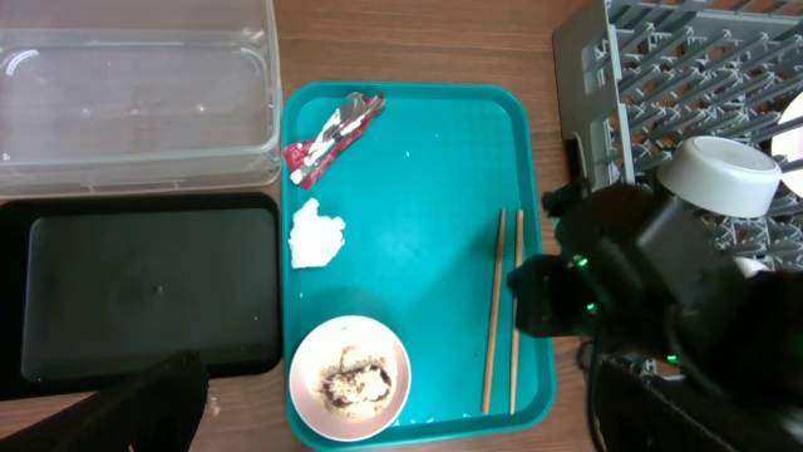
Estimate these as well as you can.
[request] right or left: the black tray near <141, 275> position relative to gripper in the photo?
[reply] left
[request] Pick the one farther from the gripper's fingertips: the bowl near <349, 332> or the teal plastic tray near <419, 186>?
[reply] the teal plastic tray
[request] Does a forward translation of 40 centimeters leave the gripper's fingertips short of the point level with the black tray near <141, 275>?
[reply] no
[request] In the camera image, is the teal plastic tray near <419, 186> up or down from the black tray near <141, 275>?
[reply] up
